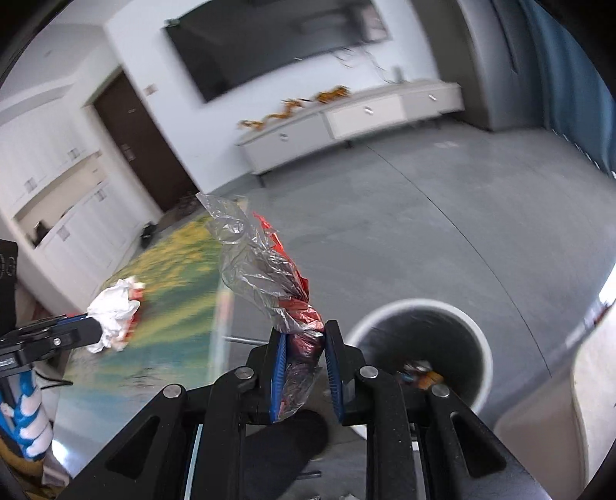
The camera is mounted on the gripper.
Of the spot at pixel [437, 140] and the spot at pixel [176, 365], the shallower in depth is the spot at pixel [176, 365].
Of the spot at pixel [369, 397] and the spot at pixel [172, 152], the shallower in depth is the spot at pixel [369, 397].
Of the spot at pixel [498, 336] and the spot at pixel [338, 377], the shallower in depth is the spot at pixel [338, 377].
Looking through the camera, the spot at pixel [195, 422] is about 0.06 metres away.
